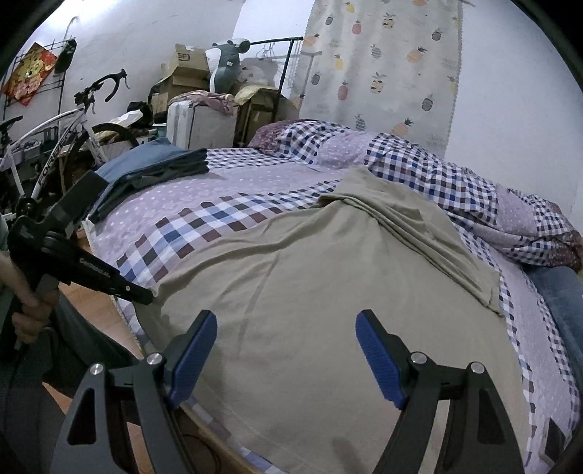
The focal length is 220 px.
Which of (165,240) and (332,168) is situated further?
(332,168)

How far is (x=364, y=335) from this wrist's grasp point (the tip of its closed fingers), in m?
0.047

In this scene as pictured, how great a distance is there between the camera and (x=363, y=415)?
150 millimetres

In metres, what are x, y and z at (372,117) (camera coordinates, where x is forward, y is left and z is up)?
(1.166, -0.538, 0.863)

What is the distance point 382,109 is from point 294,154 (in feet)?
2.340

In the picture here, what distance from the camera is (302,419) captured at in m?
0.149

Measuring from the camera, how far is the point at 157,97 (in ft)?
3.882

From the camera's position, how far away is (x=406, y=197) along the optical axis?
52.6 centimetres

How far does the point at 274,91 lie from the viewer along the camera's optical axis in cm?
130.5

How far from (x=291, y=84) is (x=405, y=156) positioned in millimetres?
1165

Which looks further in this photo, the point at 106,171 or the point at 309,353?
the point at 106,171

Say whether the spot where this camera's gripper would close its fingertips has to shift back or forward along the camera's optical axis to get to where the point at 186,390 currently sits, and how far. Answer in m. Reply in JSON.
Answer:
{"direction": "back", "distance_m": 0.064}

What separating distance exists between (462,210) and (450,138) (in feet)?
2.079

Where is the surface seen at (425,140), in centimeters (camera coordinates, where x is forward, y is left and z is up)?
(102.9, -82.4, 67.5)

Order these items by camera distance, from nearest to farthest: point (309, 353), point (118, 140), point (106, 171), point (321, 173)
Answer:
point (309, 353) < point (106, 171) < point (321, 173) < point (118, 140)

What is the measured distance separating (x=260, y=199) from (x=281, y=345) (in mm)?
324

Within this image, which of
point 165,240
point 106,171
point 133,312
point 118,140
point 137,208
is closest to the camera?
point 133,312

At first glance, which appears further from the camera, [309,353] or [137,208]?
[137,208]

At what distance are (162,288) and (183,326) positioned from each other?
2.39 inches

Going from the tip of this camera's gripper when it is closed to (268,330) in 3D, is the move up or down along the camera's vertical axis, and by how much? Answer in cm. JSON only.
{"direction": "down", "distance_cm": 4.0}

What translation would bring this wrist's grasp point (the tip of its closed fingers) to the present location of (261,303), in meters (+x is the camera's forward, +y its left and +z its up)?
(0.108, 0.030, -0.018)

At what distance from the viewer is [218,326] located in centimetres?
21.5

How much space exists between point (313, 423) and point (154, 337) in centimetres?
19.4

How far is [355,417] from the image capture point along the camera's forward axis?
149 millimetres

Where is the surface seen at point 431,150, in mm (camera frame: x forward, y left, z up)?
(1035, -859, 612)

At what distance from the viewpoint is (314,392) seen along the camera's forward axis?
168mm

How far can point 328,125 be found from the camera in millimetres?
1088
